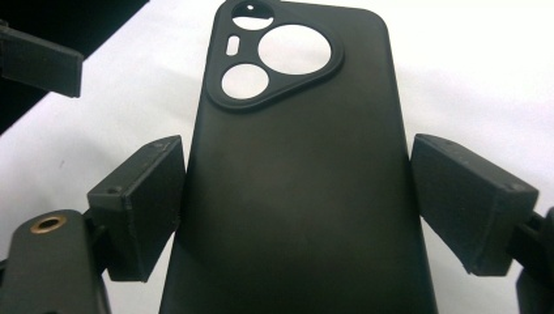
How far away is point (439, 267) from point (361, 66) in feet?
0.321

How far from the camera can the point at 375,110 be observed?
10.3cm

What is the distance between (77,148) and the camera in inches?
11.25

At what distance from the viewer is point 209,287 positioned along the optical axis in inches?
3.20

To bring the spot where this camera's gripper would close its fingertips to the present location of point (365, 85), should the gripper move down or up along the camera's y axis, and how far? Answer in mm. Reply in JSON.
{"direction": "up", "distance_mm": 34}

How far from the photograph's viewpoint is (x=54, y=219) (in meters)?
0.064

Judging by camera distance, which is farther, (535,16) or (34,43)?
(535,16)

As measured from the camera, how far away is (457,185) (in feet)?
0.247

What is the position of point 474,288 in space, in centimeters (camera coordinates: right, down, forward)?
(8.5, 5.7, 12.1)

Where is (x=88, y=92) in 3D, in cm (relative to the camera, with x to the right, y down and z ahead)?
(-22.9, -7.8, 34.3)

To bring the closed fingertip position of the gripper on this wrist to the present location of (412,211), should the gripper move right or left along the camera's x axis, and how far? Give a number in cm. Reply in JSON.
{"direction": "right", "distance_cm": 3.5}

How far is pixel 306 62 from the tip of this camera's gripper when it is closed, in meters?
0.152

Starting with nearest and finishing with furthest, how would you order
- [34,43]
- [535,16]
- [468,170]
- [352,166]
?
[468,170], [352,166], [34,43], [535,16]

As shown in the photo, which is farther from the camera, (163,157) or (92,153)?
(92,153)

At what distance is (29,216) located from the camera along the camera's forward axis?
25.3 centimetres

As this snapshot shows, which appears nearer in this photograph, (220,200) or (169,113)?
(220,200)

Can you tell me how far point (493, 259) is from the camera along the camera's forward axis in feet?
0.225

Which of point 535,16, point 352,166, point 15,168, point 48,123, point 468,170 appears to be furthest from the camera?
point 48,123

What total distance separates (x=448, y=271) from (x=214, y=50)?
14.0 centimetres

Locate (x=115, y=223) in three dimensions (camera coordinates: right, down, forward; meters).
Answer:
(-0.037, 0.015, 0.065)

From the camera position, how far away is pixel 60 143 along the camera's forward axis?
302mm

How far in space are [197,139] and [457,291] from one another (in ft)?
0.416

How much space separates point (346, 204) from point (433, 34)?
0.182 metres

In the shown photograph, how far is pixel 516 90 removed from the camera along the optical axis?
0.532ft

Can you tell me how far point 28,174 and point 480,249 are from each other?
1.240 feet

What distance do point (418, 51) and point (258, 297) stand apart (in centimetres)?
20.0

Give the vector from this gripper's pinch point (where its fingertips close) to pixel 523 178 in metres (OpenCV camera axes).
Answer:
(0.112, 0.004, 0.025)
